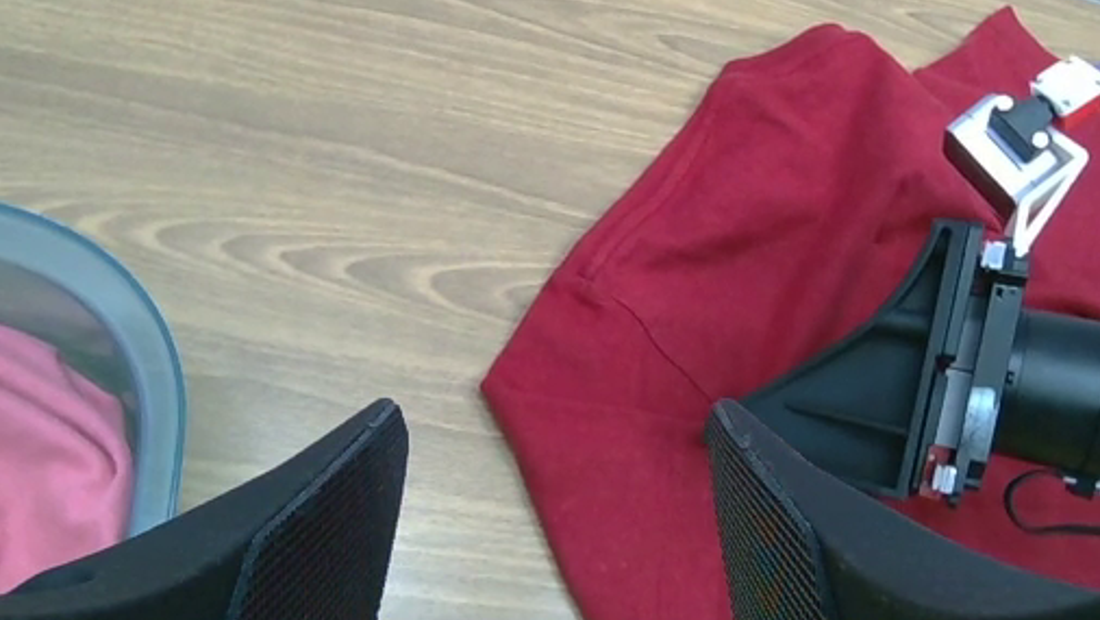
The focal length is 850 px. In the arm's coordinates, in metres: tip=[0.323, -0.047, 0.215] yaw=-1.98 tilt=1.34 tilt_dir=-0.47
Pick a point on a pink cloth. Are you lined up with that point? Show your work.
Pink cloth: pixel (9, 462)
Going straight down, the gripper lands at: (433, 588)
Error right in the picture ≈ -0.136 m
Error up in the picture ≈ 0.024 m
Picture right, in the arm's axes = (cos(yaw), sin(yaw)) = (cos(-1.98), sin(-1.98)) = (-0.398, -0.917)
Picture up, in the arm's axes = (-sin(yaw), cos(yaw)) = (0.917, -0.398)
Move = error right × picture right + error up × picture up = -0.136 × (-0.398, -0.917) + 0.024 × (0.917, -0.398) = (0.076, 0.115) m
Goal = tip + move = (0.323, -0.047) + (0.076, 0.115) = (0.399, 0.068) m
Distance to move = √(0.076² + 0.115²) = 0.138 m
Lined up (within 0.02 m)? 0.138 ≥ 0.02, so no
